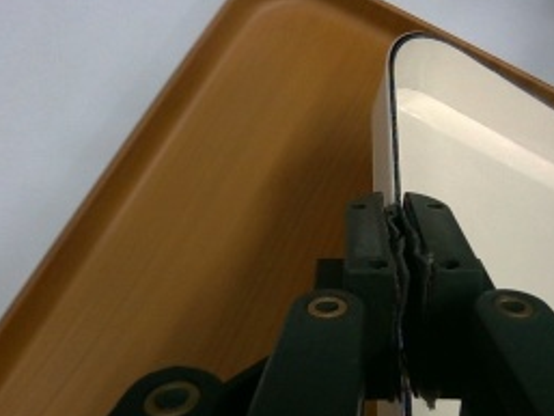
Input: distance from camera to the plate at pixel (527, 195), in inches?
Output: 7.4 inches
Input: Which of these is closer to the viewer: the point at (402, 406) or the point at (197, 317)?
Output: the point at (402, 406)
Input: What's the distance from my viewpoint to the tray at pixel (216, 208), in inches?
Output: 7.3 inches
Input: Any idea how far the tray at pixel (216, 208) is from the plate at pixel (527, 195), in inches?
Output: 5.1 inches
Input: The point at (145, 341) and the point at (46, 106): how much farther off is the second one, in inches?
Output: 1.2 inches
